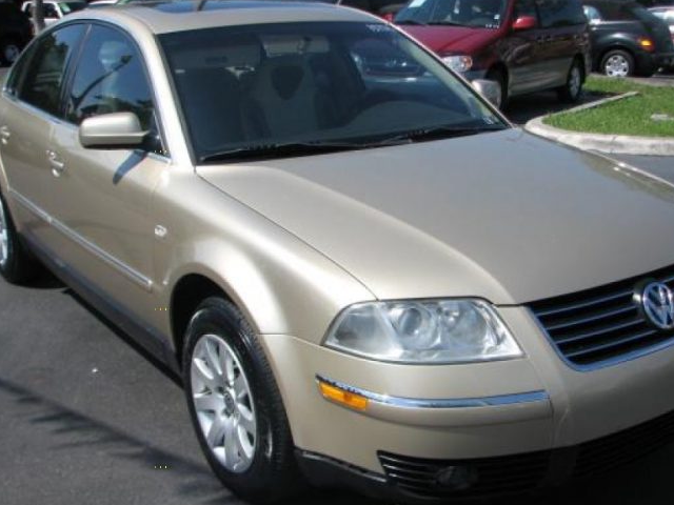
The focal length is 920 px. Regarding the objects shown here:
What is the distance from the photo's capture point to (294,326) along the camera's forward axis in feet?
9.35

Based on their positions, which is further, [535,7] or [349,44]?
[535,7]

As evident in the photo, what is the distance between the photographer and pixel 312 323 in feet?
9.16

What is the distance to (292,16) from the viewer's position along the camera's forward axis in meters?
4.36

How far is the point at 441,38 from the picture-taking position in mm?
11583

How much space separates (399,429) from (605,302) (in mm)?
756

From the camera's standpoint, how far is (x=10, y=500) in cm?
341

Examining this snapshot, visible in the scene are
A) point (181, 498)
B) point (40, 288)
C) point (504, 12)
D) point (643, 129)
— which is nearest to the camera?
point (181, 498)

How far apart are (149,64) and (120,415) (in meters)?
1.53

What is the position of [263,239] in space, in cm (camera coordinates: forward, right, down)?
(305, -24, -4)

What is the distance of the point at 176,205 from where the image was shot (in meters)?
3.50

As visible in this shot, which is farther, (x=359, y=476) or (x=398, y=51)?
(x=398, y=51)

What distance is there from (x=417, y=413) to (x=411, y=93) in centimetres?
210

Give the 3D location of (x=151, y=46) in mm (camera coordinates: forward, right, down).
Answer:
(4004, -802, -889)

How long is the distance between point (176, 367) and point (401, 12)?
1014 cm

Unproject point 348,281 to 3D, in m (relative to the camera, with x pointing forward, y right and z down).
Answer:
(2.76, 0.03, 0.09)

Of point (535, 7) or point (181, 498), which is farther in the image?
point (535, 7)

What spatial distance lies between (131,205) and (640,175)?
2.12 m

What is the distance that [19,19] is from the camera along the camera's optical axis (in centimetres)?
2494

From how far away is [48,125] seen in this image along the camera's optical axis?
4801 mm

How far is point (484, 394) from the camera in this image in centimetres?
261

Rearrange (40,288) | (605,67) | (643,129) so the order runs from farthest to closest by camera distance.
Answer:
(605,67) → (643,129) → (40,288)

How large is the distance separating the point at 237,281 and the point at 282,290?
8.9 inches
